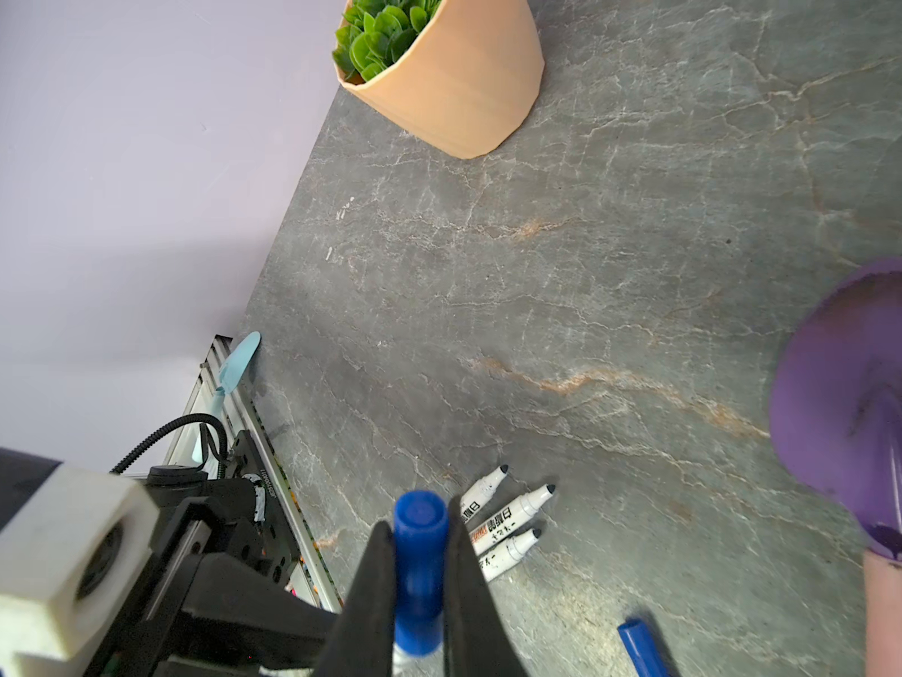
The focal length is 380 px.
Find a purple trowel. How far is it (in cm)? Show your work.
Pixel: (862, 384)
Opposite edges: (860, 268), (860, 523)
Size in the image = 523 - 268 = 255 px
Real size ≈ 10.2 cm
Depth = focal length * real size / size in the image = 380 * 10.2 / 255 = 15.2 cm
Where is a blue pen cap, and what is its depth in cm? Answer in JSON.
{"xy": [418, 509], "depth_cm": 8.5}
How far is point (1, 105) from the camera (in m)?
0.41
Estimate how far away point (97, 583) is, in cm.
9.6
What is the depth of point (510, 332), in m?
0.28
